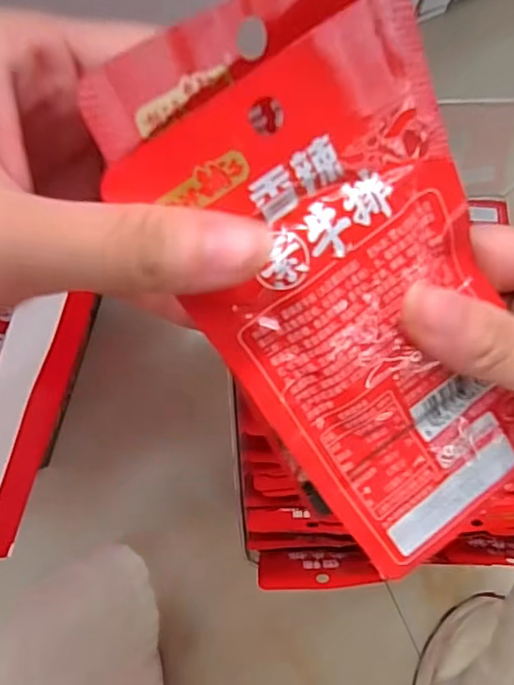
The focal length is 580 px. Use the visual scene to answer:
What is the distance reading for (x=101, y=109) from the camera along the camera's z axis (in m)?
0.126

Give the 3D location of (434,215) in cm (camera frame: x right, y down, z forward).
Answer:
(4.8, -3.4, 16.1)

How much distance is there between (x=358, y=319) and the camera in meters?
0.158

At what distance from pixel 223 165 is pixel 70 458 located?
40.8cm

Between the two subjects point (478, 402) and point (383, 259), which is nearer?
point (383, 259)

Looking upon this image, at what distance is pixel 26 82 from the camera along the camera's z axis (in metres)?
0.138

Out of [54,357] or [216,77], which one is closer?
[216,77]

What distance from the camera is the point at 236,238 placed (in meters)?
0.127

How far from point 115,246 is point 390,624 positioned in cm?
46.6

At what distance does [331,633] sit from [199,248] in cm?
44.5

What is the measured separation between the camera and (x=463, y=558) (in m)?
0.344

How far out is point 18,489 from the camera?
285mm

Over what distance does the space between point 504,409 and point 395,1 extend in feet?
0.391

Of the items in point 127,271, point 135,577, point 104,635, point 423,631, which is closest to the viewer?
point 127,271

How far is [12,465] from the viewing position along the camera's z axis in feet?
0.907

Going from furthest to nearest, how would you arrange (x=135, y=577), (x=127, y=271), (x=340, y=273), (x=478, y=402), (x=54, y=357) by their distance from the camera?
(x=135, y=577) > (x=54, y=357) > (x=478, y=402) > (x=340, y=273) > (x=127, y=271)

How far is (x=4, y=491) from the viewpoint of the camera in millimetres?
277

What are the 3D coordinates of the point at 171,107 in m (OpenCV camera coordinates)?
(-0.018, -0.051, 0.134)

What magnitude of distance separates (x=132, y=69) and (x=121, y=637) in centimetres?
30.8

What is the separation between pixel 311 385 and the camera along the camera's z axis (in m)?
0.161

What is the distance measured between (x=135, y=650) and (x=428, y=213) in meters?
0.309

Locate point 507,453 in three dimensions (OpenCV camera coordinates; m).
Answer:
(0.083, 0.037, 0.187)

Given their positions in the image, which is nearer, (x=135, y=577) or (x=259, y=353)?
(x=259, y=353)
